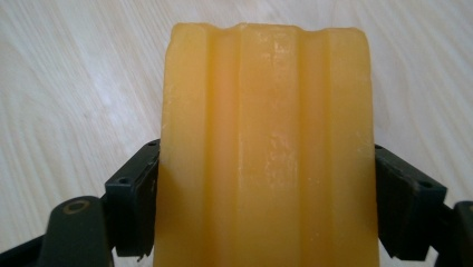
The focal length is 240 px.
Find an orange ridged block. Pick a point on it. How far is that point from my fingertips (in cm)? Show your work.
Where the fingertips would meet: pixel (255, 147), depth ≈ 11.2 cm
Orange ridged block: pixel (267, 188), depth ≈ 7.4 cm
Ahead = object depth - fingertip depth = 7.4 - 11.2 = -3.8 cm
Right of the fingertips ≈ 0.1 cm
Down from the fingertips ≈ 1.0 cm
Straight-line distance = √(ahead² + right² + down²) = √((-3.8)² + 0.1² + 1.0²) = 3.9 cm
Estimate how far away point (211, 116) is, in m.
0.078
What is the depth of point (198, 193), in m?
0.075
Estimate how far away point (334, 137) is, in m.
0.077
